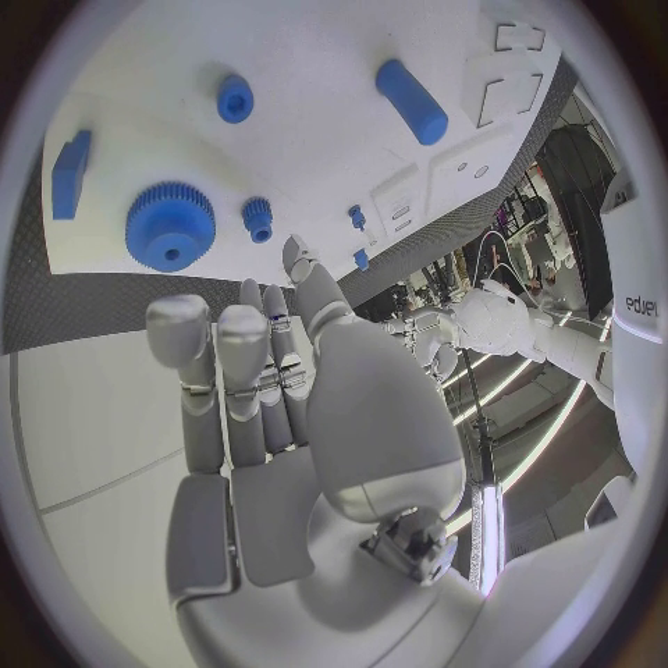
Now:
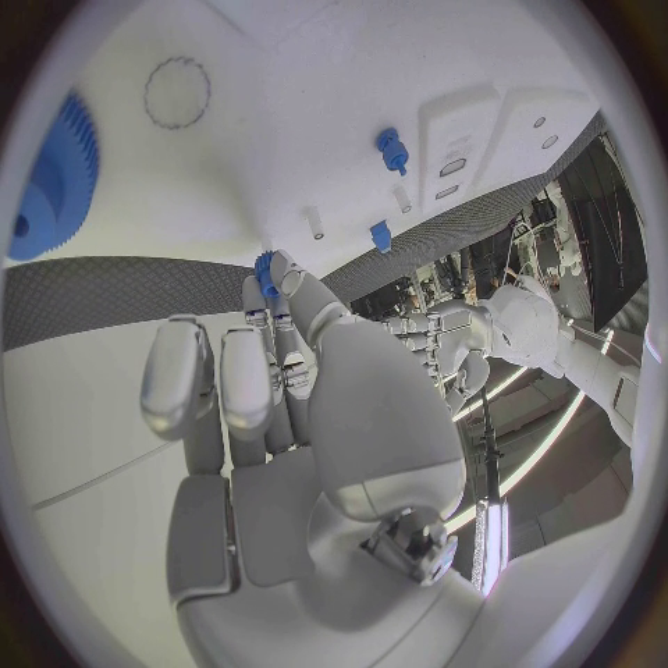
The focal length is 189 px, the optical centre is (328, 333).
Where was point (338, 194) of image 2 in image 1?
[328, 240]
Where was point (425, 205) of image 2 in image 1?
[389, 236]
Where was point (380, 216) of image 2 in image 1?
[359, 246]
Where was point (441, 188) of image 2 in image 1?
[397, 225]
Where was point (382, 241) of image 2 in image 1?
[362, 262]
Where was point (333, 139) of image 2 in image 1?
[323, 218]
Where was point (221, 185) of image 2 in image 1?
[266, 244]
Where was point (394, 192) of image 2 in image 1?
[365, 233]
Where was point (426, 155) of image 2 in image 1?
[379, 212]
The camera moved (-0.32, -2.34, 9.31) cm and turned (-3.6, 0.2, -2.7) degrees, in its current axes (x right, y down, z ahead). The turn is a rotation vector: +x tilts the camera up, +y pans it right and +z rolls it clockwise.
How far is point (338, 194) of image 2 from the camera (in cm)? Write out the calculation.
Match in image 1: (328, 240)
Lens distortion: too large to triangulate
Estimated depth ≈ 12.6 cm
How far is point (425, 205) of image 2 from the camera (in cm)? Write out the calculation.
Match in image 1: (389, 236)
Lens distortion: too large to triangulate
Estimated depth ≈ 16.4 cm
